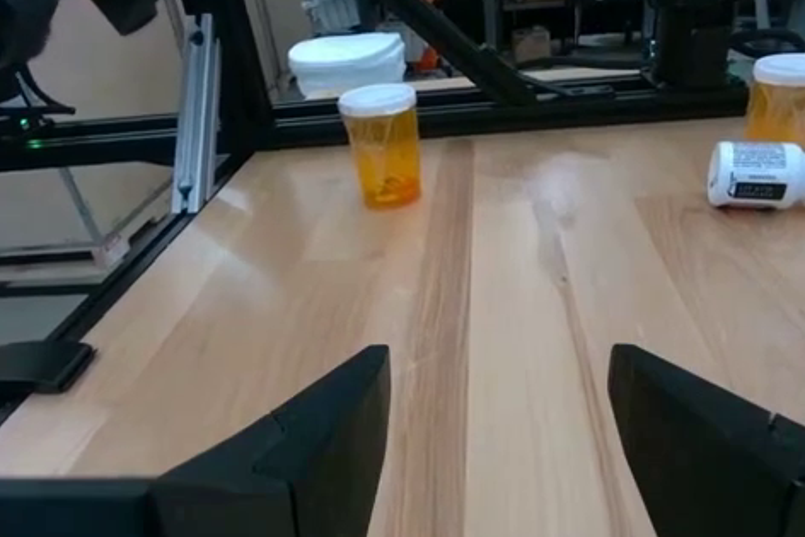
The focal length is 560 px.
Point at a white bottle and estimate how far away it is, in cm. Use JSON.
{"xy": [763, 174], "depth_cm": 28.1}
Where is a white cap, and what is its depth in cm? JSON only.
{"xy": [787, 70], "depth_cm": 29.2}
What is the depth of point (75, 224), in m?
1.880
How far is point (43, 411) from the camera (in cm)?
22.0
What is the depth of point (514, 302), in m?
0.251
